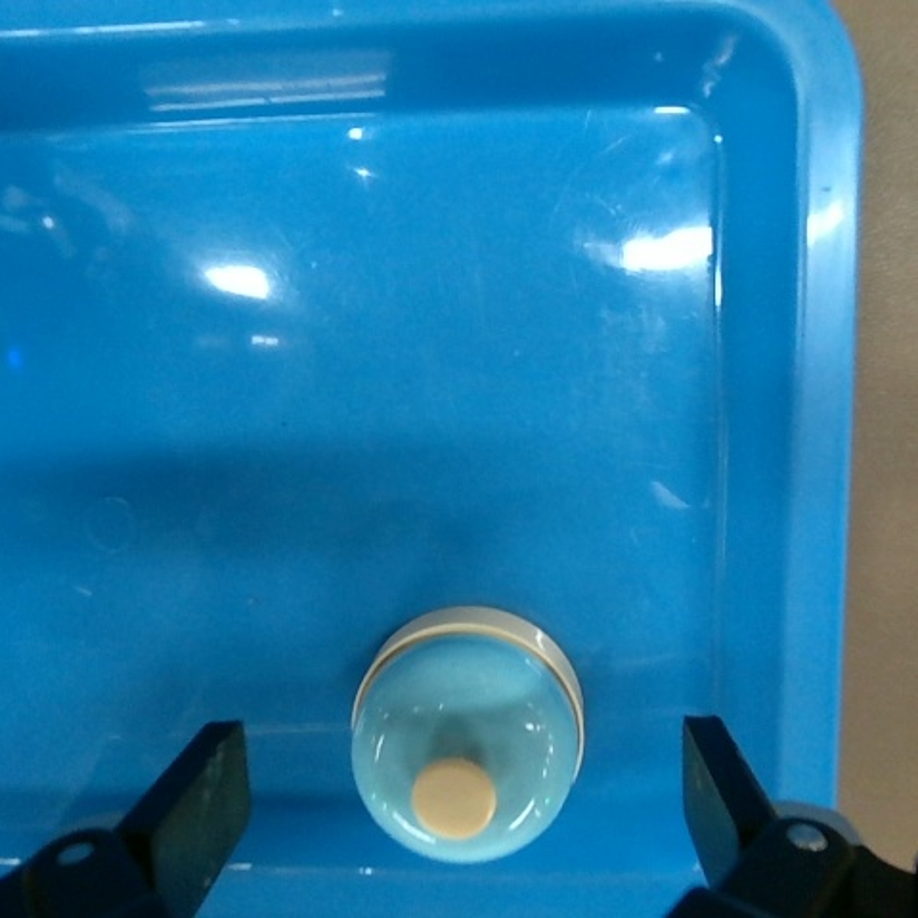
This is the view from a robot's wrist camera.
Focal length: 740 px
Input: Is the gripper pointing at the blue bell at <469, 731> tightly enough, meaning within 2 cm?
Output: Yes
